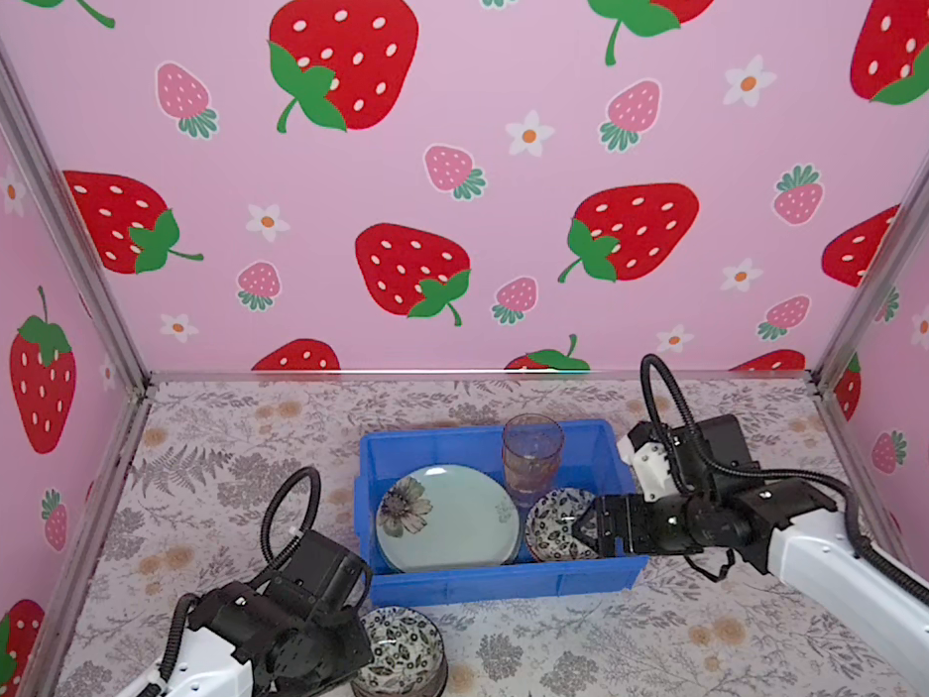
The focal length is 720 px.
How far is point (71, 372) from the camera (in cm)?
108.5
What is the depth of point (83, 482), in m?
1.138
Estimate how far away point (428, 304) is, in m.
1.171
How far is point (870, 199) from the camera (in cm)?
103.2
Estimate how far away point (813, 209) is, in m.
1.042
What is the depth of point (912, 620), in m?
0.495
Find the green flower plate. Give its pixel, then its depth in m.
(439, 518), 1.024 m
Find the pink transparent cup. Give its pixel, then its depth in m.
(531, 442), 1.028 m
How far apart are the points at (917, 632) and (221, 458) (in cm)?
93.8
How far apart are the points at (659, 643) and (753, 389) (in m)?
0.521
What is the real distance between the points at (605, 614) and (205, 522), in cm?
58.3
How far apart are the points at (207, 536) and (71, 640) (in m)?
0.215
